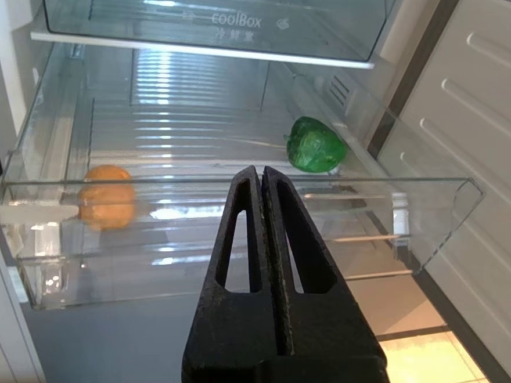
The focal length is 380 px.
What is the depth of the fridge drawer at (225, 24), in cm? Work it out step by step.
Real size ≈ 44.1 cm
Edges: (43, 24), (384, 24)
Apparent size = 384 − 43 = 341 px
Depth = focal length × real size / apparent size = 380 × 44.1 / 341 = 49.1 cm
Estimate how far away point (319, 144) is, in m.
0.54
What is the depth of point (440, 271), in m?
0.46
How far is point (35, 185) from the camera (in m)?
0.28
